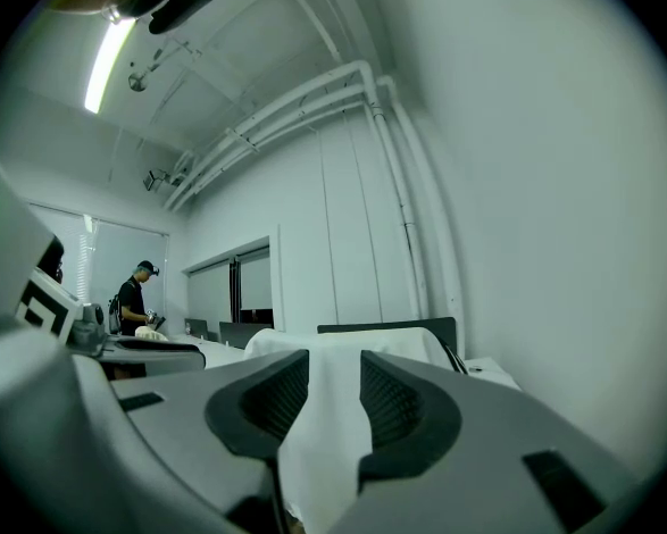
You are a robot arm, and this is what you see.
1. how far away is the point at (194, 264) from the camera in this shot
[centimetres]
approx. 203.8 cm
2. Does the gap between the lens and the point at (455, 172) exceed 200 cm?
no
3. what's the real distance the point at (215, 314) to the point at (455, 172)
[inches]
approx. 111.2 in
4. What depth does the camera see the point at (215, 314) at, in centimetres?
approx. 193.3 cm
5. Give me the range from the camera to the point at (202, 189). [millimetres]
approx. 2299 mm
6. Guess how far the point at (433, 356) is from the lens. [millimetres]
approx. 183 mm
